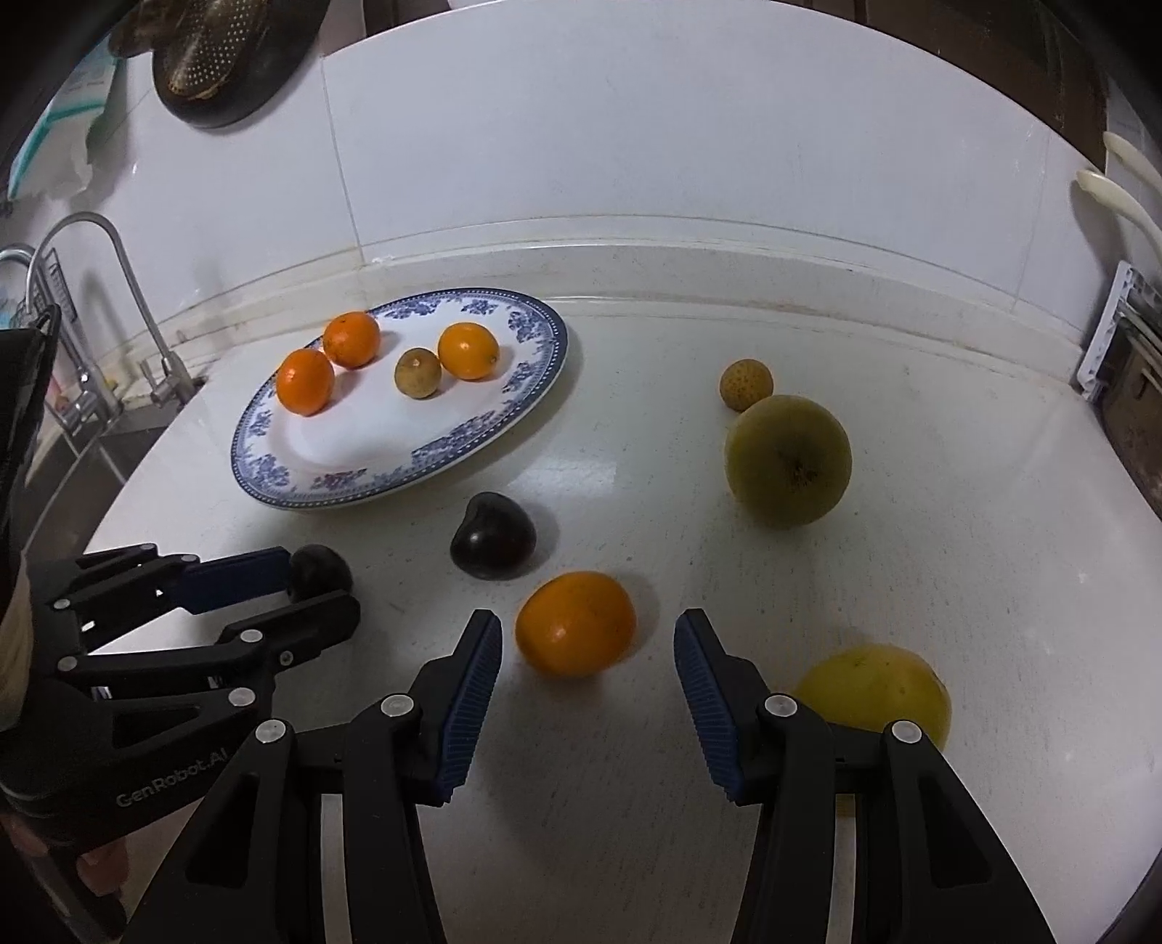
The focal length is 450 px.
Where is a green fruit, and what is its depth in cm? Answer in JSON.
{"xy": [789, 454], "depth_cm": 13.8}
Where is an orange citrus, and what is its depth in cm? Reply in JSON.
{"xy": [470, 352], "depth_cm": 22.0}
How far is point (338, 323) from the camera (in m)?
0.244
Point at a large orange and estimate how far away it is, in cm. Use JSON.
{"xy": [574, 627], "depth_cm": 11.6}
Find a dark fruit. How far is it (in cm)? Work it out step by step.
Location: (494, 539)
Edge pixels: (478, 577), (512, 499)
Apparent span = sqrt((512 - 478)^2 + (577 - 499)^2) = 85 px
True span: about 2.9 cm
Depth = focal length * true span / apparent span = 450 * 2.9 / 85 = 15.4 cm
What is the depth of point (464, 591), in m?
0.153
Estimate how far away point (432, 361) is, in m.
0.218
